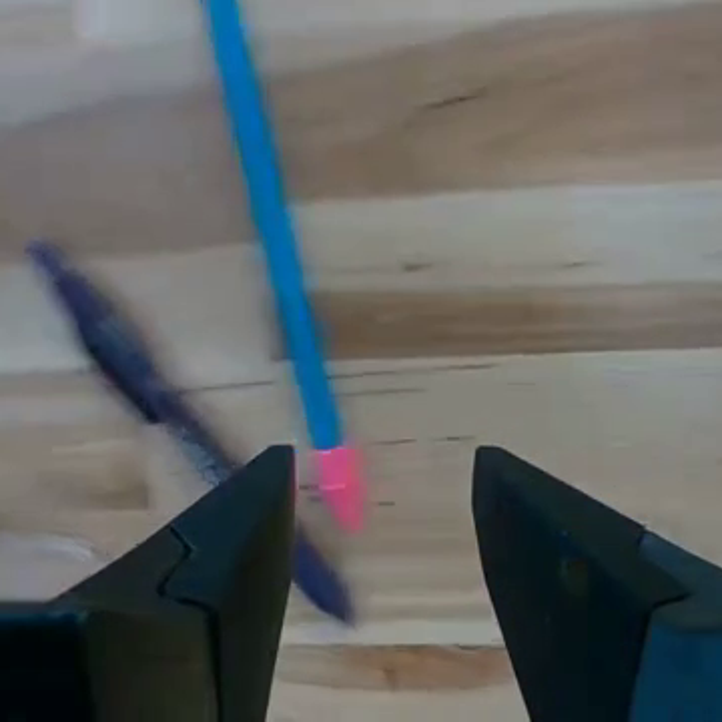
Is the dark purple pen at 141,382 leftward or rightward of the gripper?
Aligning the TCP with the dark purple pen at 141,382 requires a shift to the left.
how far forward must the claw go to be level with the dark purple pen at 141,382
In the pointing direction, the distance still to close between the jaws and the dark purple pen at 141,382 is 82 millimetres.
